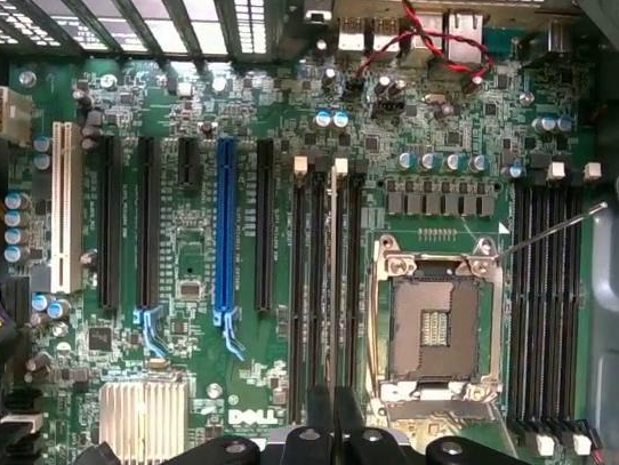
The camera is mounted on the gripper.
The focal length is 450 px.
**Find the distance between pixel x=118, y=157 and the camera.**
233 millimeters

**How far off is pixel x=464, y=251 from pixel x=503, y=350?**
61 millimeters

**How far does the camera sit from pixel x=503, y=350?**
258 millimeters

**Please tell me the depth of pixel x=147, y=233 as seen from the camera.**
233 millimeters

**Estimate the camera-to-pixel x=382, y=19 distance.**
230 millimeters

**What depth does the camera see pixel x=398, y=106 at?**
242 millimeters

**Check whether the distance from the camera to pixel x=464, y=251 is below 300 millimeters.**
yes

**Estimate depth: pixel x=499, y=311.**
256 millimeters

